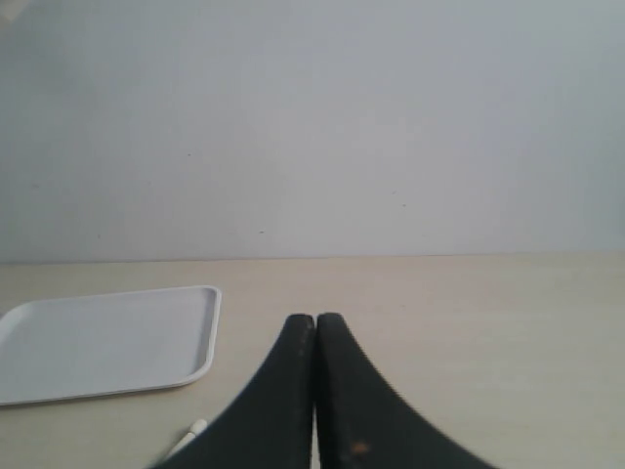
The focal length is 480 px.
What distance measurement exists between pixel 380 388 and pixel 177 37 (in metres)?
0.59

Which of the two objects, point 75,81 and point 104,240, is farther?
point 104,240

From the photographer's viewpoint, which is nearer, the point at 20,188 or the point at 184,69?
the point at 184,69

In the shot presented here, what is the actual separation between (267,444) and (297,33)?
0.57 meters

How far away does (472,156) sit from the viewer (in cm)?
63.4

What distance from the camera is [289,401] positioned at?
78 millimetres

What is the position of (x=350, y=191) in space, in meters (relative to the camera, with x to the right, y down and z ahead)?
(0.054, -0.034, 0.659)

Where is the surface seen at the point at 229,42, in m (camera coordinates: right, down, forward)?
(-0.098, -0.211, 0.588)

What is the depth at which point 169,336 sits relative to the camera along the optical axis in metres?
0.53

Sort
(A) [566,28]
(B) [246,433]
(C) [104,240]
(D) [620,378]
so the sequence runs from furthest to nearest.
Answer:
1. (C) [104,240]
2. (A) [566,28]
3. (D) [620,378]
4. (B) [246,433]

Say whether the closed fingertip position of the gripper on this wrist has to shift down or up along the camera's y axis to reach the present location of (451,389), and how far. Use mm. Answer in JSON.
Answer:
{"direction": "down", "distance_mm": 121}

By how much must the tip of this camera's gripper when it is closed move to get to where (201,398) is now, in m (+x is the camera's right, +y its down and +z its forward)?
(-0.100, 0.130, 0.316)

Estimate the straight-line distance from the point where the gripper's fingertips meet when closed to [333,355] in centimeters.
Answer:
2.7

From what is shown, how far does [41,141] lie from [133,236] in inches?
6.80

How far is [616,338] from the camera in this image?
49.5 cm

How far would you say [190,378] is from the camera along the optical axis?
453 millimetres

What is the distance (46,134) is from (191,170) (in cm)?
19.3

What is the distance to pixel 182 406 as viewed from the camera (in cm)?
42.6

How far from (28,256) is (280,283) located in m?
0.39

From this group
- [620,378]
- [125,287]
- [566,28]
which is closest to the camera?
[620,378]

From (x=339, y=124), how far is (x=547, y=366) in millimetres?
360

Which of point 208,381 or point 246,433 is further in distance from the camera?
point 208,381

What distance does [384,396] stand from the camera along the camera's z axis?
0.08m

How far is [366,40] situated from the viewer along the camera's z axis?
582 mm

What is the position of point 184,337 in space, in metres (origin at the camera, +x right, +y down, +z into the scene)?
(-0.137, 0.131, 0.522)

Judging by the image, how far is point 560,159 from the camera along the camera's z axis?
0.63 metres

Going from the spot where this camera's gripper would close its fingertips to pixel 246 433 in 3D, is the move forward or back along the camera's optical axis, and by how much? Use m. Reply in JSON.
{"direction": "back", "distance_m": 0.051}
